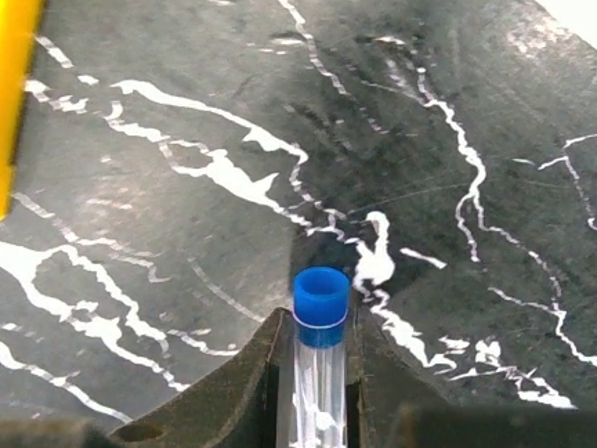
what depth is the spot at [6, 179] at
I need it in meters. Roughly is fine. Looks like 0.15 meters.
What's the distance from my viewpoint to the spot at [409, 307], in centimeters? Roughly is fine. Estimated at 15 centimeters.
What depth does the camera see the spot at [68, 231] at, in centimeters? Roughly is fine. Looks like 16 centimeters.
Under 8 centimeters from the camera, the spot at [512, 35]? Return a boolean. False
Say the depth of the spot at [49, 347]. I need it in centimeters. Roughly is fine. Looks like 18 centimeters.
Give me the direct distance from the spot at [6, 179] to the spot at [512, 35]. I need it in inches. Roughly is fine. ~5 inches
